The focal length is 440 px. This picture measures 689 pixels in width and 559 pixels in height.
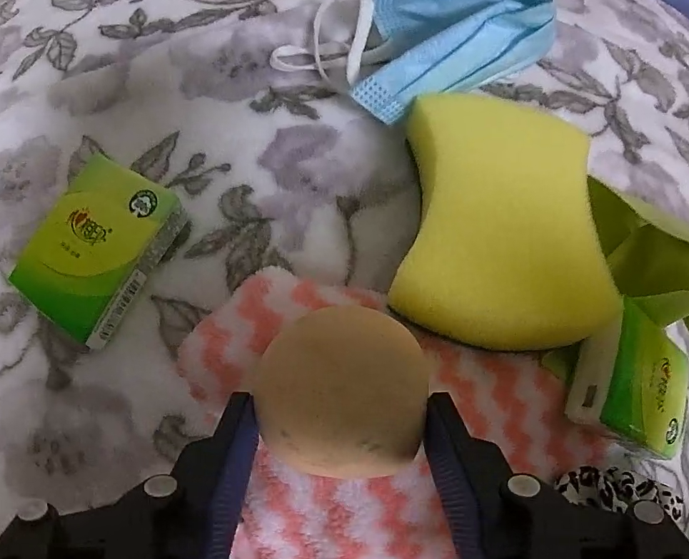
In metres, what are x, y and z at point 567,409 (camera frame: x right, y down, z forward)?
(0.077, 0.045, 0.133)

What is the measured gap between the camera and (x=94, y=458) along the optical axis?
5.41 inches

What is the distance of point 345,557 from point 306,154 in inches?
6.02

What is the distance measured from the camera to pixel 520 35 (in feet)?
0.46

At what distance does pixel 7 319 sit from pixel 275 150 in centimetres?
14.0

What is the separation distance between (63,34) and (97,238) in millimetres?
168

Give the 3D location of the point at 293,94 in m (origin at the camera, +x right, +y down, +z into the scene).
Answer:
(-0.023, -0.085, 0.187)

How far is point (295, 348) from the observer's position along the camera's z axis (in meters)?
0.12

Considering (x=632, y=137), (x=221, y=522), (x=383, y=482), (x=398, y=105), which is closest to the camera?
(x=221, y=522)

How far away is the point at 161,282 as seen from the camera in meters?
0.16

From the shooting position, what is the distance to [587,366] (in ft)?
0.43

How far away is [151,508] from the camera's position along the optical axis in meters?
0.07

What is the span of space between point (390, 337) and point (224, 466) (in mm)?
57

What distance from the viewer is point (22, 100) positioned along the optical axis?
0.17 metres

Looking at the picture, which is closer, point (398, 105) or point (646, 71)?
point (398, 105)

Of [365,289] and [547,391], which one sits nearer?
[547,391]

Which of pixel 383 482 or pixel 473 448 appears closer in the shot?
pixel 473 448

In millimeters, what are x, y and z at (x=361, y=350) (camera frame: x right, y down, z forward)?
(5, 19, 116)

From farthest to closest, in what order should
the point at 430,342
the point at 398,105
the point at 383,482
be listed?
the point at 398,105 > the point at 430,342 > the point at 383,482

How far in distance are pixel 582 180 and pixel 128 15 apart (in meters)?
0.25

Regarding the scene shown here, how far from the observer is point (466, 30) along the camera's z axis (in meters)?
0.14

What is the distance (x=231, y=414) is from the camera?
10.1 cm

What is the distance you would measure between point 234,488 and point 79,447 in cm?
9.6
